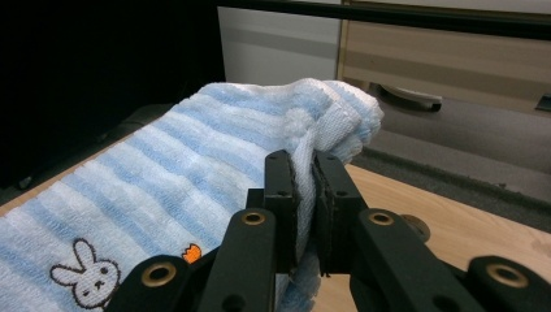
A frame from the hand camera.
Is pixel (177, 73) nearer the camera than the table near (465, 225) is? no
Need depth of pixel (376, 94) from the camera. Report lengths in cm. 189.4
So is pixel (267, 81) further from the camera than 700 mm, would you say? yes
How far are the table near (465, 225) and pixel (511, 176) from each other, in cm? 119.6
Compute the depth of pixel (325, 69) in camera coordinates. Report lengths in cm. 140.6
